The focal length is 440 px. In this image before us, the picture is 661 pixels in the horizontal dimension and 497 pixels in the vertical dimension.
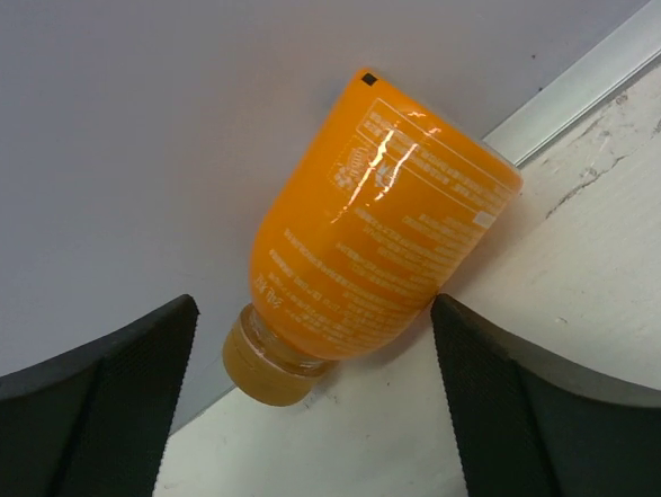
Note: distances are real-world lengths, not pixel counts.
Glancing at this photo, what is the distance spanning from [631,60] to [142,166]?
165mm

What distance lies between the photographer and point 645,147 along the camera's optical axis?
13.5cm

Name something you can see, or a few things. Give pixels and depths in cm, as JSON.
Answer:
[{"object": "orange bottle", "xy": [373, 239], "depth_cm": 11.7}, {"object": "back wall", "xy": [136, 115], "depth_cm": 12.8}]

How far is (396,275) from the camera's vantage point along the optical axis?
121 mm

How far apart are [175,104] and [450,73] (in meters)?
0.09

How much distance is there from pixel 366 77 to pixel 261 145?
4.3 cm

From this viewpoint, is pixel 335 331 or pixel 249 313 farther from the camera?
pixel 249 313

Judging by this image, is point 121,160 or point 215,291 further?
point 215,291

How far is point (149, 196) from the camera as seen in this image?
14.6 cm

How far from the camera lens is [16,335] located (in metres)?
0.17

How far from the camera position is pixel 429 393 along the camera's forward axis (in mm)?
153

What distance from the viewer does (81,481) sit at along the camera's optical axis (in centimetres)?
8.5

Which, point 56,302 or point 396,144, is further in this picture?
point 56,302

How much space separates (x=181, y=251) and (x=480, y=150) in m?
0.11

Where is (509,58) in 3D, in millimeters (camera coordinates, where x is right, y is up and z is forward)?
(62, 66, 151)

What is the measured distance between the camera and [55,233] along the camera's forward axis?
0.486 ft

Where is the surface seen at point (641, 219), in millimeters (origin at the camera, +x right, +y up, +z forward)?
(94, 9, 130)

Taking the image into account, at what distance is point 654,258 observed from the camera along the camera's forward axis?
0.12 meters
